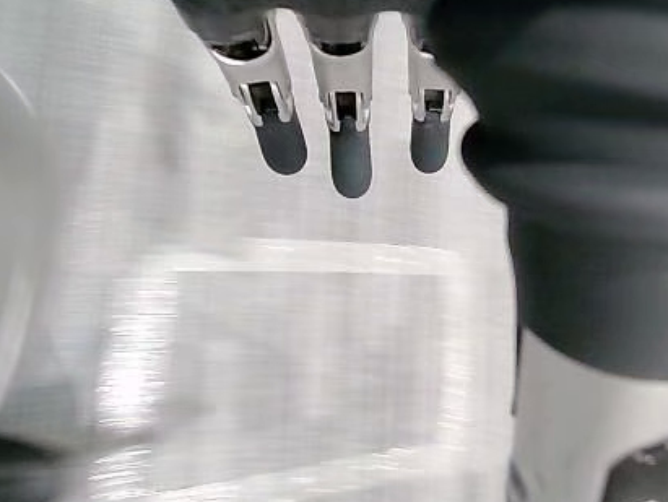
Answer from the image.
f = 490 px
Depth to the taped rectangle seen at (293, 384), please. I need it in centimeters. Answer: About 57 cm.
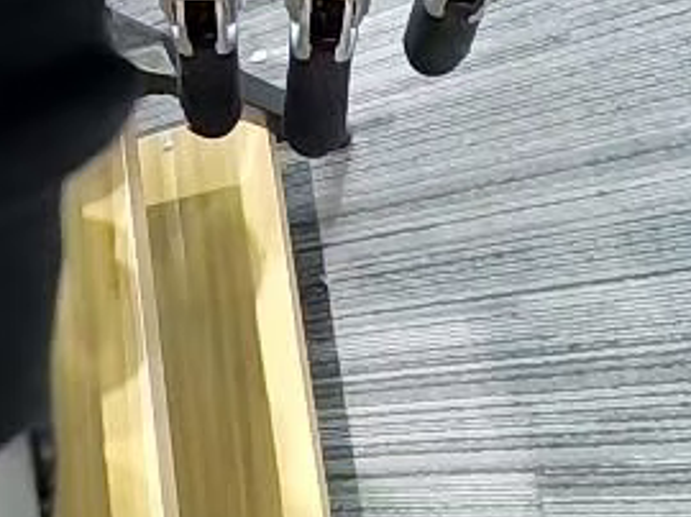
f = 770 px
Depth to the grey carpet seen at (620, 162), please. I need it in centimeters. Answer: About 55 cm.
